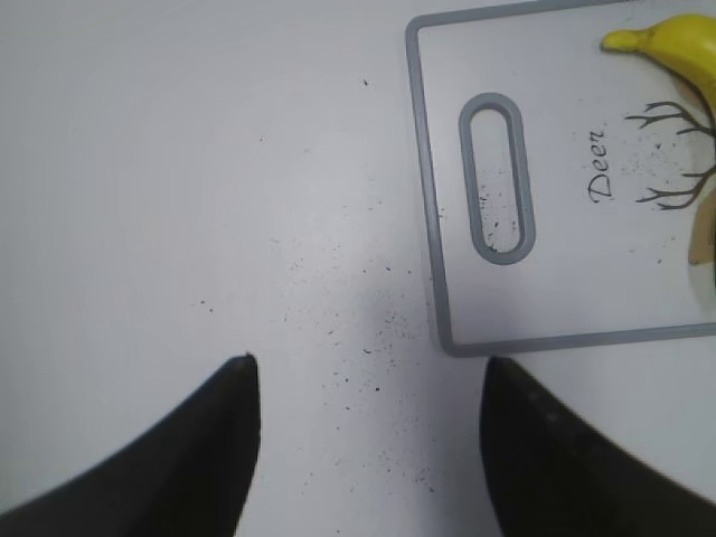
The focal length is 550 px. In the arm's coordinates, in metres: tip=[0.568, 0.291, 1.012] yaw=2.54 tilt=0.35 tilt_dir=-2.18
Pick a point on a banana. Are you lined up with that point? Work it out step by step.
Banana: pixel (682, 41)
Spot straight below the gripper: (365, 298)
Error right in the picture ≈ 0.184 m
Error up in the picture ≈ 0.156 m
Picture right, in the arm's axes = (cos(yaw), sin(yaw)) = (cos(2.54), sin(2.54)) = (-0.824, 0.566)
Picture up, in the arm's axes = (-sin(yaw), cos(yaw)) = (-0.566, -0.824)
Move = error right × picture right + error up × picture up = 0.184 × (-0.824, 0.566) + 0.156 × (-0.566, -0.824) = (-0.240, -0.024) m
Target = tip + move = (0.568, 0.291) + (-0.240, -0.024) = (0.328, 0.267) m
Length of the move = √((-0.240)² + (-0.024)²) = 0.241 m
Lined up (within 0.02 m)? 0.241 ≥ 0.02, so no
